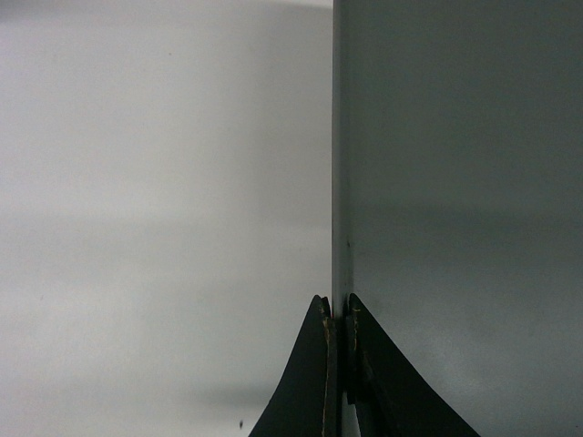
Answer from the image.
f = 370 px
How far is point (373,360) from where the picture was taken?
1) 11 cm
2) 3 cm
3) 5 cm
4) 7 cm
Answer: 4)
Estimate depth: point (237,160).
1) 13 cm
2) 22 cm
Answer: 2)
is point (73,55) nearer to camera compared to point (223,337)
1) Yes
2) No
Answer: 2)
How far away does point (243,255) sit from the point where this was shot?
1) 13 cm
2) 20 cm
3) 8 cm
Answer: 2)
